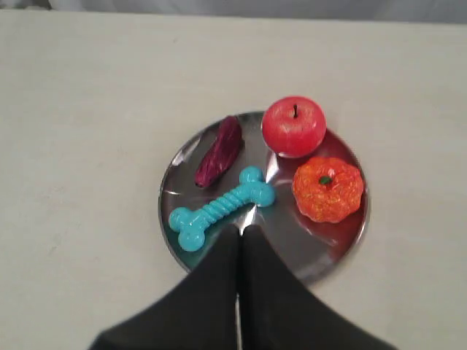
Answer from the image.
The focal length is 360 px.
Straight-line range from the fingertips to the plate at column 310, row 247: 318 millimeters.
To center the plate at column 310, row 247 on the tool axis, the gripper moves 92 millimeters to the right and 167 millimeters down.
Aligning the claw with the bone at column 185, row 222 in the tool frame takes 55 millimeters to the left and 148 millimeters down.
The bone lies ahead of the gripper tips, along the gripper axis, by 281 millimeters.
